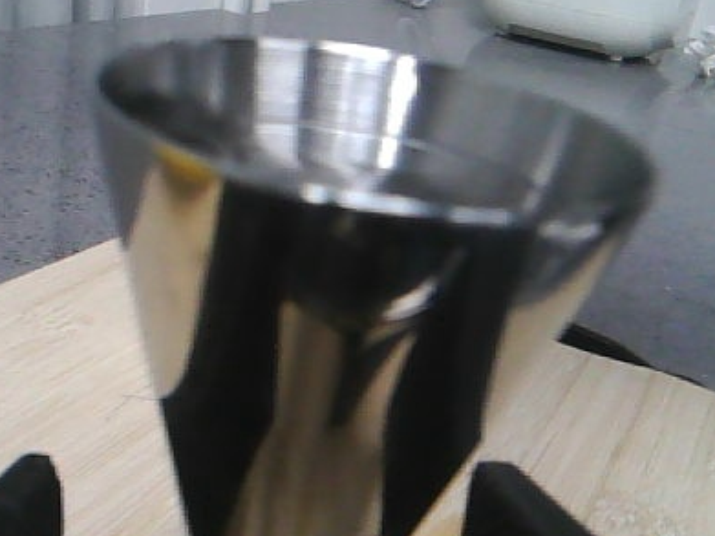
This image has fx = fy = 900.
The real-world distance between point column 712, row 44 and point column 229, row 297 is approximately 98.4 cm.
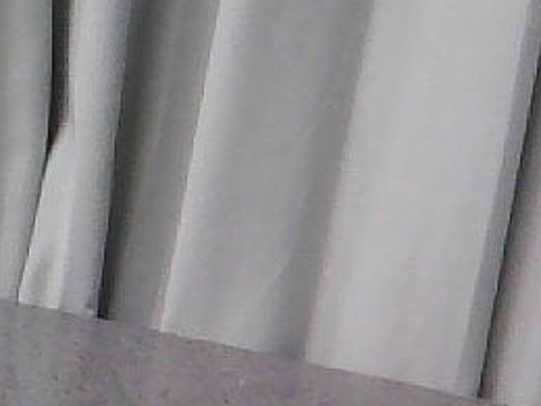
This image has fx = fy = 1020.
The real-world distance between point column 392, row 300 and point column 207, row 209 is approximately 15.4 cm.
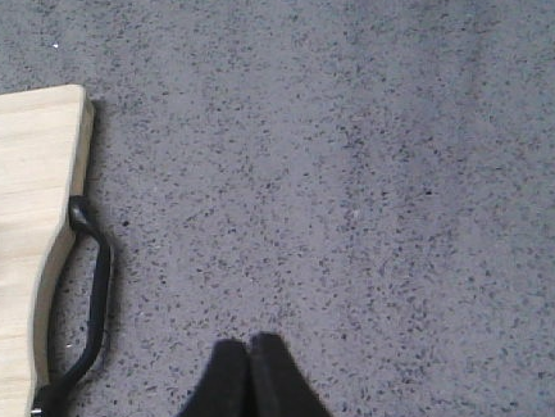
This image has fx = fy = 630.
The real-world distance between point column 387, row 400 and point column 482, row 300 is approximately 5.8 cm.
